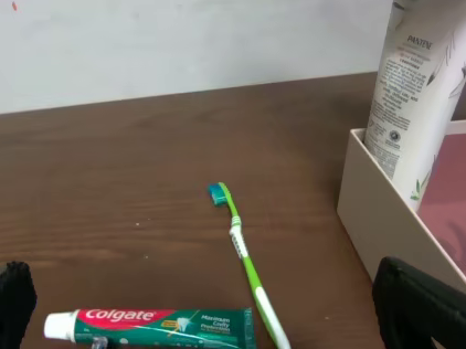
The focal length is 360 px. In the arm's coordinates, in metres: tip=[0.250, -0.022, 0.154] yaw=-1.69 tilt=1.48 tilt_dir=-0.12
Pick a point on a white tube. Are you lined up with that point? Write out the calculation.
White tube: pixel (438, 22)
Spot straight below the gripper: below the image
Gap right in the image ~ 0.147 m
Gap up in the image ~ 0.157 m
Image right, in the arm's axes = (cos(yaw), sin(yaw)) = (cos(-1.69), sin(-1.69)) = (-0.119, -0.993)
Image up, in the arm's axes = (-sin(yaw), cos(yaw)) = (0.993, -0.119)
Move = gap right * image right + gap up * image up = 0.147 * (-0.119, -0.993) + 0.157 * (0.993, -0.119) = (0.138, -0.165) m
New position = tip + move = (0.250, -0.022) + (0.138, -0.165) = (0.388, -0.187) m
Distance to move = sqrt(0.138**2 + (-0.165)**2) = 0.215 m
Lined up (within 0.02 m)? 0.215 >= 0.02, so no
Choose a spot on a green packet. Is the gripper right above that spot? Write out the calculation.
Green packet: pixel (190, 327)
Spot straight below the gripper: below the image
Gap right in the image ~ -0.012 m
Gap up in the image ~ 0.081 m
Image right, in the arm's axes = (cos(yaw), sin(yaw)) = (cos(-1.69), sin(-1.69)) = (-0.119, -0.993)
Image up, in the arm's axes = (-sin(yaw), cos(yaw)) = (0.993, -0.119)
Move = gap right * image right + gap up * image up = -0.012 * (-0.119, -0.993) + 0.081 * (0.993, -0.119) = (0.082, 0.002) m
New position = tip + move = (0.250, -0.022) + (0.082, 0.002) = (0.332, -0.020) m
Distance to move = sqrt(0.082**2 + 0.002**2) = 0.082 m
Lined up (within 0.02 m)? 0.082 >= 0.02, so no
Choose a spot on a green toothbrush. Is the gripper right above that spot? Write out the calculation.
Green toothbrush: pixel (220, 193)
Spot straight below the gripper: below the image
Gap right in the image ~ 0.016 m
Gap up in the image ~ 0.234 m
Image right, in the arm's axes = (cos(yaw), sin(yaw)) = (cos(-1.69), sin(-1.69)) = (-0.119, -0.993)
Image up, in the arm's axes = (-sin(yaw), cos(yaw)) = (0.993, -0.119)
Move = gap right * image right + gap up * image up = 0.016 * (-0.119, -0.993) + 0.234 * (0.993, -0.119) = (0.230, -0.044) m
New position = tip + move = (0.250, -0.022) + (0.230, -0.044) = (0.480, -0.066) m
Distance to move = sqrt(0.230**2 + (-0.044)**2) = 0.234 m
Lined up (within 0.02 m)? 0.234 >= 0.02, so no
